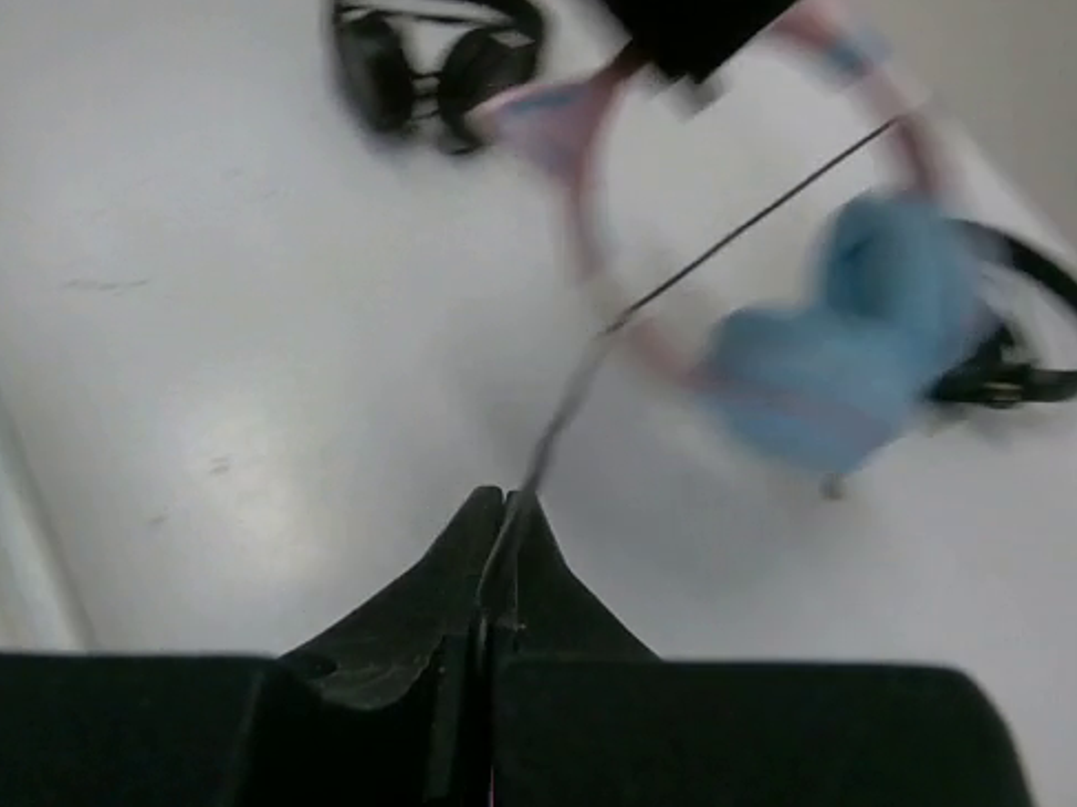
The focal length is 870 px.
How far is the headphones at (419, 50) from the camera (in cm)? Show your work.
Actual size ≈ 12.5 cm
Edges: (332, 26), (529, 80)
Size in the image = √((529 − 332)² + (80 − 26)²) = 204 px
Distance from the camera = focal length × actual size / size in the image = 870 × 12.5 / 204 = 53.3 cm
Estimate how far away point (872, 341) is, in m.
0.34
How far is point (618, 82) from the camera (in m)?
0.33
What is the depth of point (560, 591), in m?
0.10
